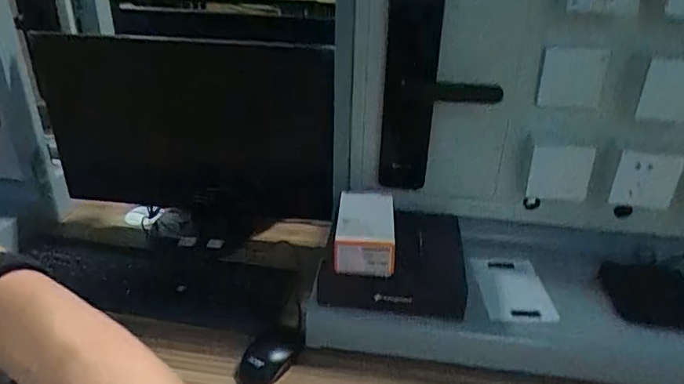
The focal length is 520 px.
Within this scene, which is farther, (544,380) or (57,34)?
(57,34)

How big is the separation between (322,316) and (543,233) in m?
0.395

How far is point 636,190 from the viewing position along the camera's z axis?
2.473 feet

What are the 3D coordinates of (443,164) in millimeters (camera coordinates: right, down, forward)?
(163, -43, 829)

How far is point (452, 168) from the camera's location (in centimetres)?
83.0

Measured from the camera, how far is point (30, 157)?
2.967 ft

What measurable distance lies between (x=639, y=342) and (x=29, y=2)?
123.4 cm

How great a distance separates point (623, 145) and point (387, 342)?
0.440 meters

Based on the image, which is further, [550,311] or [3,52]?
[3,52]

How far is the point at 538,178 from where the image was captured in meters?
0.805

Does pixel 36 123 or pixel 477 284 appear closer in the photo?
pixel 477 284

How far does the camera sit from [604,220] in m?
0.810

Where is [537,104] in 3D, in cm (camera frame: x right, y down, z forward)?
(28.6, -12.8, 75.6)

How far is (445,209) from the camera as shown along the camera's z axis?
0.855 metres

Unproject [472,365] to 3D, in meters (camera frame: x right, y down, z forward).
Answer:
(0.176, 0.234, 0.698)

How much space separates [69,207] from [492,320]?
780 mm

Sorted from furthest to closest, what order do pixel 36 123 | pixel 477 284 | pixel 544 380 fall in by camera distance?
pixel 36 123
pixel 477 284
pixel 544 380

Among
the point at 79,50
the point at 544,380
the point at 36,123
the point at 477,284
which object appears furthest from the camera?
the point at 79,50

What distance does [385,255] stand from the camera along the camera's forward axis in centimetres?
68.0

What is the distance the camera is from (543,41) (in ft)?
2.401

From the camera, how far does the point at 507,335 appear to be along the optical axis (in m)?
0.696

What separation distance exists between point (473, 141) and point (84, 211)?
2.382 feet

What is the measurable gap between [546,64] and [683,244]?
0.368 meters
